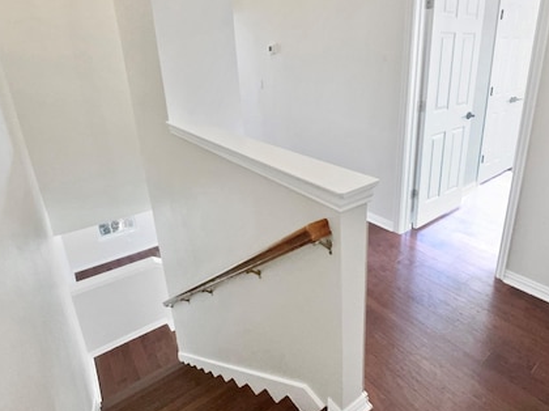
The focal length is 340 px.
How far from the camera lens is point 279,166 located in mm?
1150

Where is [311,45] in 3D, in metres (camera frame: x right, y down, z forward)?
(0.37, -1.54, 3.04)

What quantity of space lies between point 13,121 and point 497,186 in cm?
447

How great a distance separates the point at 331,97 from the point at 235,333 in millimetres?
2123

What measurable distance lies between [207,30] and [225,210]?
1.18 m

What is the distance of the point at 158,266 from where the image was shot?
4751 mm

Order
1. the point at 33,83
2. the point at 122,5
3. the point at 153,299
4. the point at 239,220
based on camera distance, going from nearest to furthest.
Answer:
the point at 239,220 < the point at 122,5 < the point at 33,83 < the point at 153,299

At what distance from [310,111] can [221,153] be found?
2016 millimetres

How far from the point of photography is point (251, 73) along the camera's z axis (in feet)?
13.6

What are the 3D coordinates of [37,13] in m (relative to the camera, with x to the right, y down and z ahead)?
(-2.36, -1.94, 3.38)

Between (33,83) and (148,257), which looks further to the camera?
(148,257)

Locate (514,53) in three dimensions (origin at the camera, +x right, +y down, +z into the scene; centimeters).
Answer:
(246, -155, 308)

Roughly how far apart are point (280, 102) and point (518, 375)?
10.2 ft

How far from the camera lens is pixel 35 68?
11.6 ft

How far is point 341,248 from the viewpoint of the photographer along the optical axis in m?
1.05

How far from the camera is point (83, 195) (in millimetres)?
4213

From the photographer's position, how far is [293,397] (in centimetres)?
166

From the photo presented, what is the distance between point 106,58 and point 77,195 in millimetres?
1629

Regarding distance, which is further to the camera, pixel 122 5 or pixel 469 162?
pixel 469 162

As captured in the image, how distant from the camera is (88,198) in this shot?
426 centimetres

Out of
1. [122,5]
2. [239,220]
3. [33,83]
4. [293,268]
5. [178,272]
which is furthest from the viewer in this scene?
[33,83]

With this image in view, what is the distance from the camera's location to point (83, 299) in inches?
165
